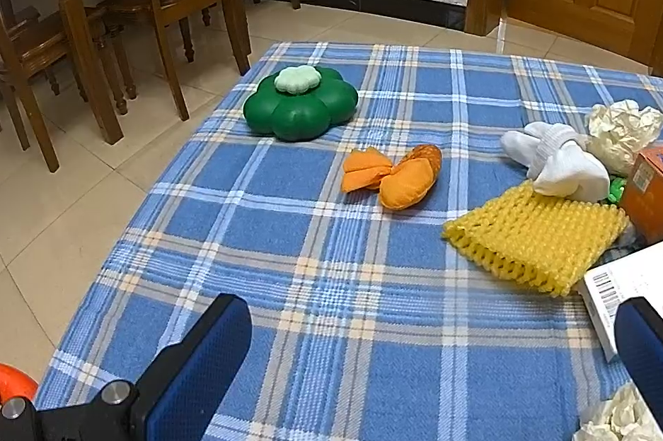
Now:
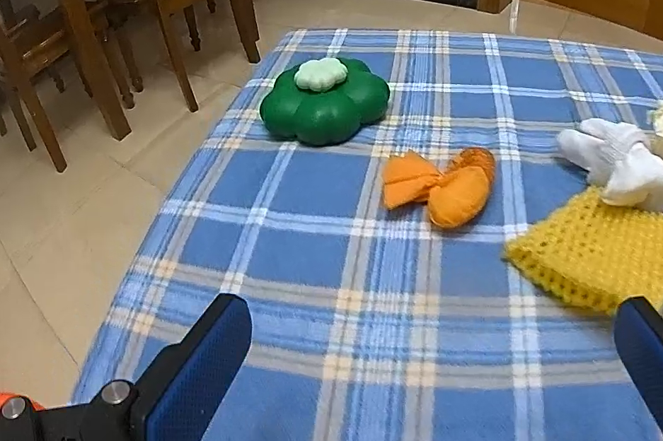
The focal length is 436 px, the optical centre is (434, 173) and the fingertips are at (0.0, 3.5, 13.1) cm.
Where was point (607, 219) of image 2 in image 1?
[539, 207]
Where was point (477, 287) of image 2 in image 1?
[417, 261]
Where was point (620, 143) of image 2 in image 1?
[553, 140]
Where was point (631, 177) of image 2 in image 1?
[560, 169]
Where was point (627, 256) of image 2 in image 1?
[549, 236]
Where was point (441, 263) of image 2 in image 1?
[388, 240]
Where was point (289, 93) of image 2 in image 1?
[269, 95]
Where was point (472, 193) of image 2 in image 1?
[418, 180]
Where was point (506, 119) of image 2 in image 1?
[461, 123]
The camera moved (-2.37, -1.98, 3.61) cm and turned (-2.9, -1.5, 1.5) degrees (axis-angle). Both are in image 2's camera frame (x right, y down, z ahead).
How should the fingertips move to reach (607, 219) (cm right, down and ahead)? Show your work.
In image 1: (539, 207)
Lens distortion: too large to triangulate
Estimated depth ≈ 22.8 cm
Right of the camera ≈ 9.6 cm
Down from the camera ≈ 2.5 cm
From the fingertips = (right, down, depth) - fingertips = (9.6, 2.5, 22.8) - (0.0, 3.5, 13.1) = (9.6, -1.0, 9.7) cm
Is that point where the fingertips would close? no
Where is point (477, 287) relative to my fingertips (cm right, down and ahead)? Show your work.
In image 1: (417, 261)
Lens distortion: small
Corrected for the turn = (417, 261) rotated by (2.9, 1.5, -1.5) degrees = (431, 238)
Shift in y = 238 - 287 = -49 px
Pixels from centre = 238 - 173 = 65 px
Depth = (focal length * move down - pixels from centre * move ahead) / shift = (436 * (-1.98) - 65 * 3.61) / (-49) = (-863.28 - 234.65) / (-49) = -1097.93 / (-49) = 22.4 cm
Right of the camera = (x - centre x) * depth / focal length = (477 - 434) * 22.4 / 436 = 2.2 cm
Down from the camera = (y - centre y) * depth / focal length = (287 - 173) * 22.4 / 436 = 5.9 cm
From the fingertips = (right, down, depth) - fingertips = (2.2, 5.9, 22.4) - (0.0, 3.5, 13.1) = (2.2, 2.4, 9.3) cm
Is that point where the fingertips would close? no
